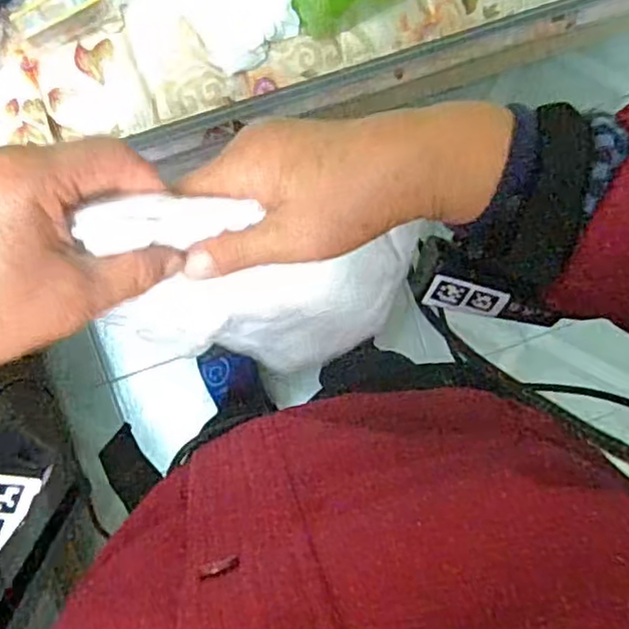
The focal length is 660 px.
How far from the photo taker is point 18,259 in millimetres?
233

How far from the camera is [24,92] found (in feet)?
1.952

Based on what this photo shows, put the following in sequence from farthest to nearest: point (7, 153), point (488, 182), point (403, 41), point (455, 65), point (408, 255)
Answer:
point (455, 65) > point (403, 41) > point (408, 255) > point (488, 182) > point (7, 153)

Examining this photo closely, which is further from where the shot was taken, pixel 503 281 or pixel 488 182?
pixel 503 281

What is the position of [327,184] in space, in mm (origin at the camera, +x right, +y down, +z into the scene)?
(5, -55, 273)

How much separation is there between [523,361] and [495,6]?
2.362 feet

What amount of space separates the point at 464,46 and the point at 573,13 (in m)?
0.136

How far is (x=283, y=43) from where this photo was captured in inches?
24.76

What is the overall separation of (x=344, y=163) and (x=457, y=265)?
0.087 meters

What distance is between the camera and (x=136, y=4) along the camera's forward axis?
594 millimetres

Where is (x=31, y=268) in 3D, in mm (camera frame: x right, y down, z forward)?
(-105, -17, 236)

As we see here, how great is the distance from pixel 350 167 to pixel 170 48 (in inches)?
16.65

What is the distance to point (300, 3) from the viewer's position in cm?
58.9

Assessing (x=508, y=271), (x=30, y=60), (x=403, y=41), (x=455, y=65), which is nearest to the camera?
(x=508, y=271)

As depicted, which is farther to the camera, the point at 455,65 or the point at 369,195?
the point at 455,65

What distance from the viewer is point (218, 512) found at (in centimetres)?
28.3

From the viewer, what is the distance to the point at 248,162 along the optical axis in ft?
0.935

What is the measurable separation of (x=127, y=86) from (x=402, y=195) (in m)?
0.440

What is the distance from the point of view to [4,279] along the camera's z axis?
9.08 inches

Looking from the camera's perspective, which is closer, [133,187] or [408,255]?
[133,187]

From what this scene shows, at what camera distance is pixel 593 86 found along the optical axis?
4.092 feet

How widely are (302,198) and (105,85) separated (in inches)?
16.63

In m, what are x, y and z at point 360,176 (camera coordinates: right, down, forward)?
(0.019, -0.058, 0.271)
